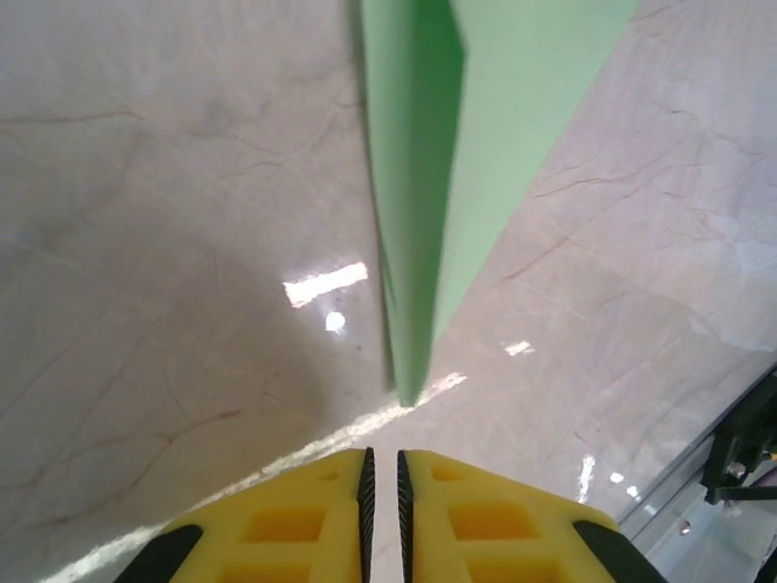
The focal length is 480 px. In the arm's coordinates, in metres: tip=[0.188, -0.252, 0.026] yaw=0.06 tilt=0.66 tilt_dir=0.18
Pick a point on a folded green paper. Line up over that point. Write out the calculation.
Folded green paper: pixel (419, 182)
Going straight down, the gripper lands at: (347, 438)
Gap right in the image ≈ 0.017 m
Gap up in the image ≈ 0.053 m
Image right, in the arm's axes = (cos(yaw), sin(yaw)) = (cos(0.06), sin(0.06)) = (0.998, 0.060)
Image up, in the arm's axes = (-sin(yaw), cos(yaw)) = (-0.060, 0.998)
Move = gap right * image right + gap up * image up = 0.017 * (0.998, 0.060) + 0.053 * (-0.060, 0.998) = (0.014, 0.054) m
New position = tip + move = (0.188, -0.252) + (0.014, 0.054) = (0.202, -0.198) m
Length of the move = sqrt(0.014^2 + 0.054^2) = 0.056 m
Lined up to begin with (within 0.02 m)? 0.056 >= 0.02, so no
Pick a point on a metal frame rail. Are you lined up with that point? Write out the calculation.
Metal frame rail: pixel (680, 501)
Going straight down, the gripper lands at: (347, 438)
Gap right in the image ≈ 0.245 m
Gap up in the image ≈ -0.168 m
Image right, in the arm's axes = (cos(yaw), sin(yaw)) = (cos(0.06), sin(0.06)) = (0.998, 0.060)
Image up, in the arm's axes = (-sin(yaw), cos(yaw)) = (-0.060, 0.998)
Move = gap right * image right + gap up * image up = 0.245 * (0.998, 0.060) + (-0.168) * (-0.060, 0.998) = (0.255, -0.153) m
New position = tip + move = (0.188, -0.252) + (0.255, -0.153) = (0.443, -0.405) m
Length of the move = sqrt(0.255^2 + (-0.153)^2) = 0.297 m
Lined up (within 0.02 m)? 0.297 >= 0.02, so no
